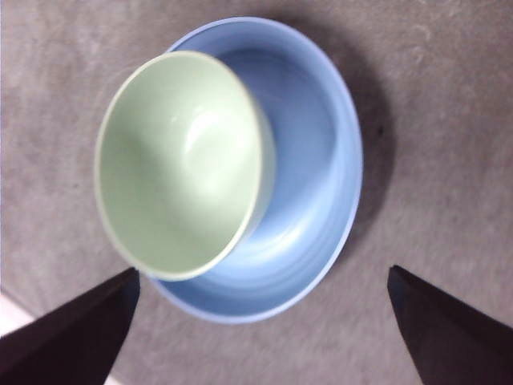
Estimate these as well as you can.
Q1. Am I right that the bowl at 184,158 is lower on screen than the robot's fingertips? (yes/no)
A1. No.

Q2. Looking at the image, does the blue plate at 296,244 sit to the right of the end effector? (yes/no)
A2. yes

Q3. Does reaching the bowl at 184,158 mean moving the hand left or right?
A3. Should be left.

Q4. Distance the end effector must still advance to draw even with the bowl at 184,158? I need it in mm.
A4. Approx. 173 millimeters.

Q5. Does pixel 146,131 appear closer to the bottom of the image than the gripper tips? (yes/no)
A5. No.

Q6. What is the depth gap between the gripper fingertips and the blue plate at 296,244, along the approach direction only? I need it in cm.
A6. Around 10.7 centimeters to go.

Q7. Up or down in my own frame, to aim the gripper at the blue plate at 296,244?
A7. Move the gripper down.

